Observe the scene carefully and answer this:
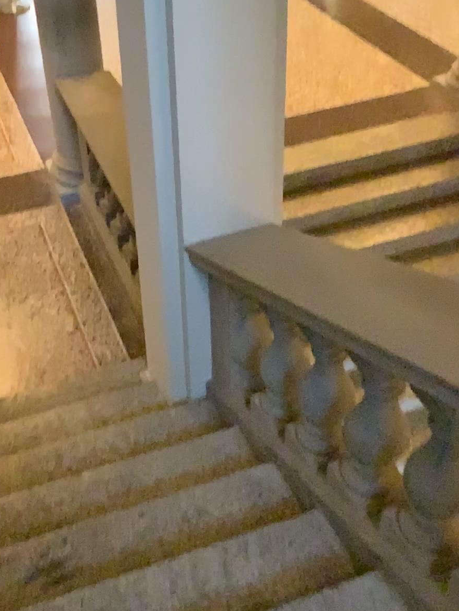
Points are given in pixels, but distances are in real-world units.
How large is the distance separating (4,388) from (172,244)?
5.52ft

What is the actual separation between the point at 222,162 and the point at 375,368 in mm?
1247

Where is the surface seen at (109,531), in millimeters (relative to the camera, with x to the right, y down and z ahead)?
(-401, 759, 2773)

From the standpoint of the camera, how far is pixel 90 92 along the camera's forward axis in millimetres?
4826

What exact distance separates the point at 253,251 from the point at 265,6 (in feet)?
2.55

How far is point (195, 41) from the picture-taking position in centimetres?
257

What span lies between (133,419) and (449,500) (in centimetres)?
194

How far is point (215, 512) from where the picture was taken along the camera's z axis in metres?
2.81

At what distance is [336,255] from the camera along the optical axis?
102 inches

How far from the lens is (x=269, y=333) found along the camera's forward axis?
3.03m

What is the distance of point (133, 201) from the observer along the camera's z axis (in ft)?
11.3

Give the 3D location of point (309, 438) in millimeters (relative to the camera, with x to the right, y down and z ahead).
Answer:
(257, 434, 2733)

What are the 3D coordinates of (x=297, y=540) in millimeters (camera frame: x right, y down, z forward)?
(202, 708, 2540)

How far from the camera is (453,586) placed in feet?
6.56

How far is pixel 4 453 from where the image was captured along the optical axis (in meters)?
3.51

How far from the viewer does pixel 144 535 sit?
272cm
